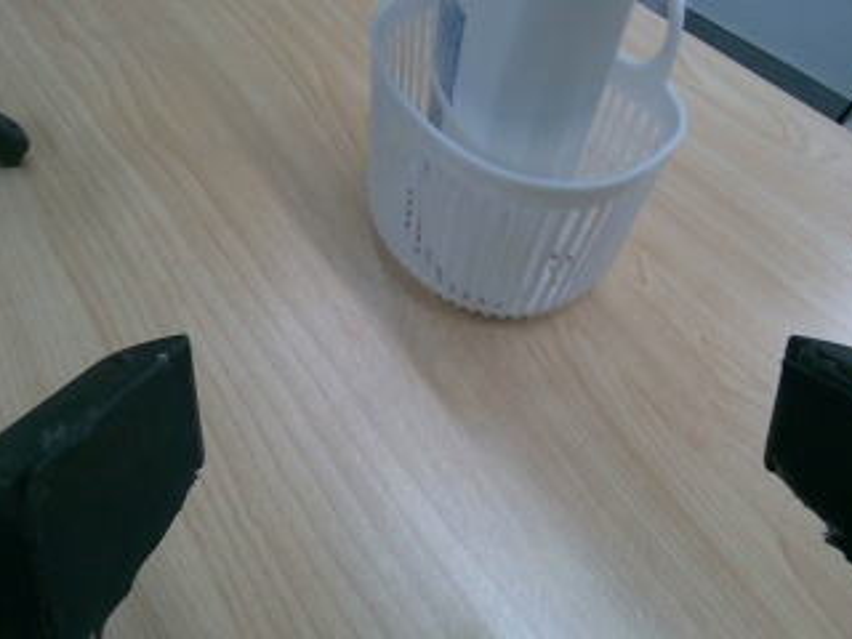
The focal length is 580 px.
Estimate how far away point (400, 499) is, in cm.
21.6
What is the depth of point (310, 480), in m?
0.218
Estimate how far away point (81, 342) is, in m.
0.245
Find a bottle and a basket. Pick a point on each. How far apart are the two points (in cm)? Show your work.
Bottle: pixel (533, 67), depth: about 17.6 cm
Basket: pixel (525, 201), depth: about 19.1 cm
Gap across the image: about 3.8 cm
Depth gap = 19.1 - 17.6 = 1.5 cm
Straight-line distance = sqrt(gap across the image^2 + depth gap^2) = sqrt(3.8^2 + 1.5^2) = 4.1 cm
